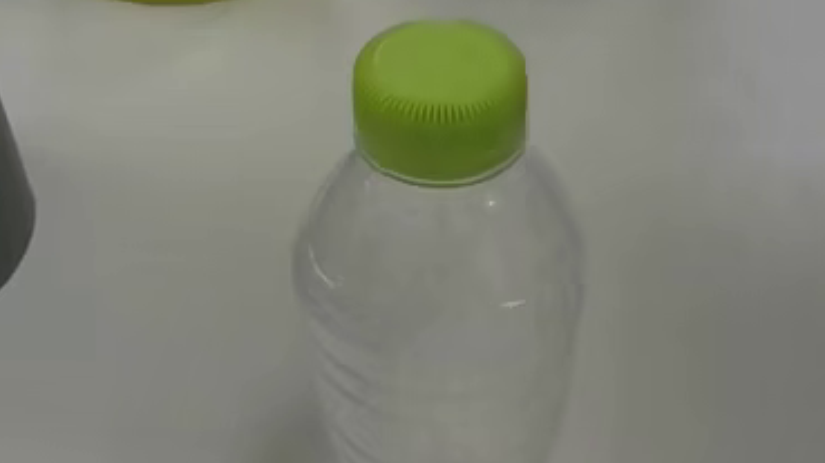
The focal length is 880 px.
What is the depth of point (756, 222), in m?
0.420
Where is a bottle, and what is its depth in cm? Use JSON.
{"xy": [443, 291], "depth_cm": 16.9}
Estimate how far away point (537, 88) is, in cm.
48.2
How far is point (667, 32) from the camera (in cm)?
52.0
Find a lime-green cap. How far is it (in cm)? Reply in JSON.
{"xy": [425, 101], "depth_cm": 14.6}
